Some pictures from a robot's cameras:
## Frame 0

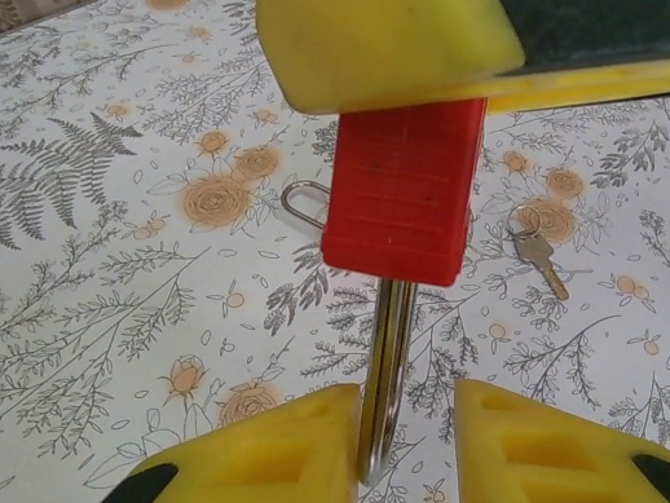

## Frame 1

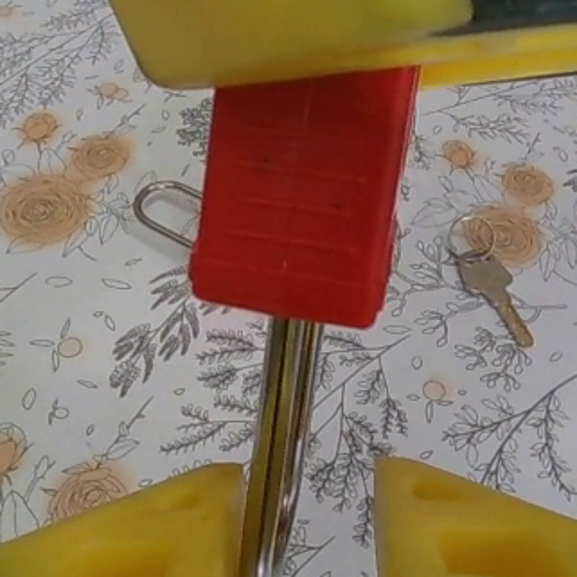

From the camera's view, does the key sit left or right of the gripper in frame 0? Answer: right
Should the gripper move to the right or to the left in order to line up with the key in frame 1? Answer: right
